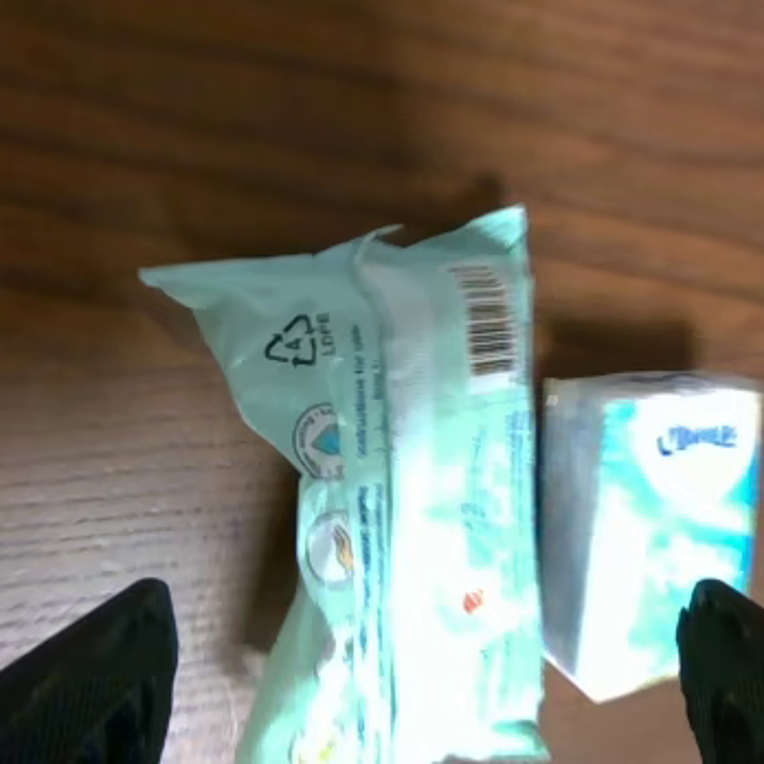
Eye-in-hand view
[request] If this photo were mirrored side-to-side, on which side of centre would the small Kleenex pack at (x=648, y=501) be: right or left?
[reply] Left.
[request] Would a coin placed midway between the small Kleenex pack at (x=648, y=501) and the pale green wipes pack at (x=400, y=679) be on the right of the pale green wipes pack at (x=400, y=679) in the photo?
[reply] Yes.
